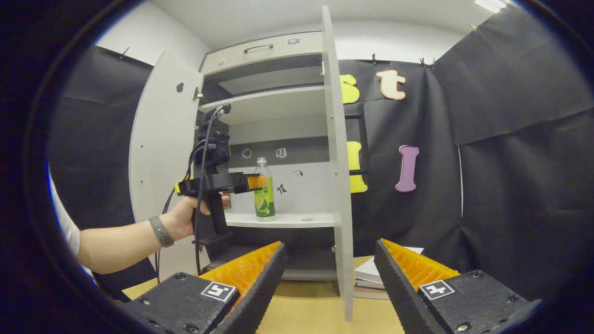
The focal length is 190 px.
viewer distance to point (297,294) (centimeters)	57.1
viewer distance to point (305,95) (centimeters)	56.3
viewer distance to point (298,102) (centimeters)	62.2
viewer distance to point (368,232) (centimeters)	94.3
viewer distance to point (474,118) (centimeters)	59.8
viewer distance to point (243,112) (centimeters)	70.5
